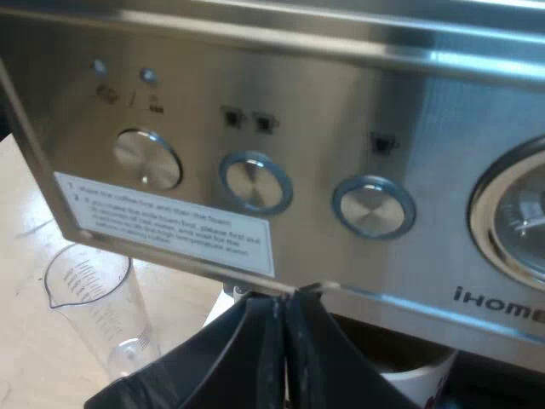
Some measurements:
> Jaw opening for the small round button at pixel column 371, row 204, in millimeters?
I'd put it at 19mm.
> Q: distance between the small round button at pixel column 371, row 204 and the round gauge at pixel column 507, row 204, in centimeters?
~2.9cm
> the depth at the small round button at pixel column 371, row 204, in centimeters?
Depth: 12.1cm.
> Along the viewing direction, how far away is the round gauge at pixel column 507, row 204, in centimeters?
Close to 10.9cm.
